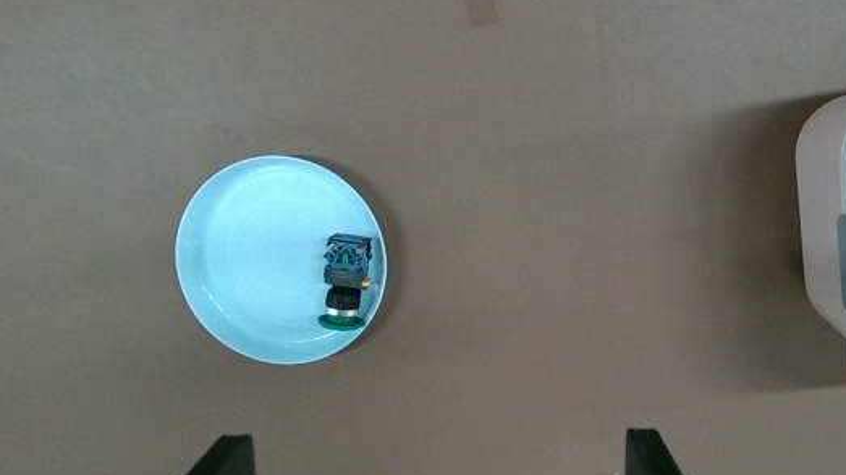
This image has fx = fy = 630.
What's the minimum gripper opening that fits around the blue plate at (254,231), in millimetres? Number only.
184
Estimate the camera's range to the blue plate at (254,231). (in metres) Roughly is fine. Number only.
0.55
